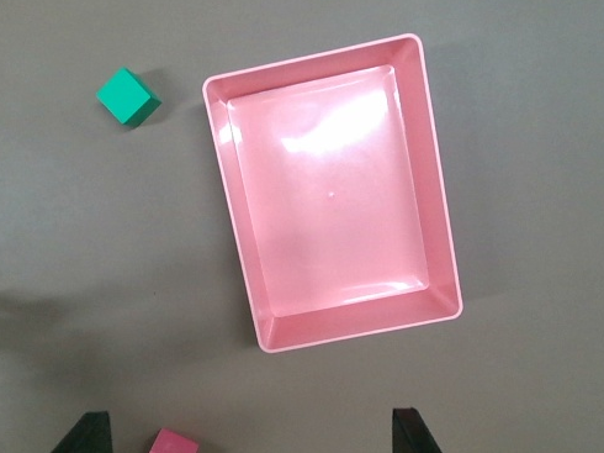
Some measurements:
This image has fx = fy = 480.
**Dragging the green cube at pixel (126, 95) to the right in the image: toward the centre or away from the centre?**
toward the centre

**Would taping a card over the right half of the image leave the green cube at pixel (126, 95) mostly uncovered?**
yes

